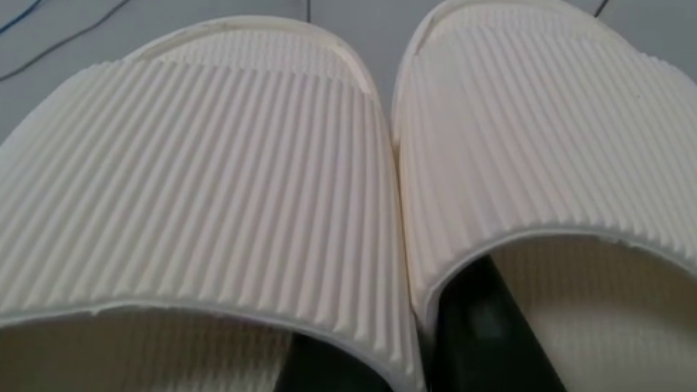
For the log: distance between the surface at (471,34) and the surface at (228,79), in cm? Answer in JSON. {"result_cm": 7.4}
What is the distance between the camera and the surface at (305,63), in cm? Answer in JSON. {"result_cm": 16.4}
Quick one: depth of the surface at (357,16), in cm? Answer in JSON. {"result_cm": 43.3}
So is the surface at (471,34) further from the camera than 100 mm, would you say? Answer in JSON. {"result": true}
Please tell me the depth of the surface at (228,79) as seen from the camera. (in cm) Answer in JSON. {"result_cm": 13.0}
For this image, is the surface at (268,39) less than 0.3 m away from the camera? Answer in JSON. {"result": true}
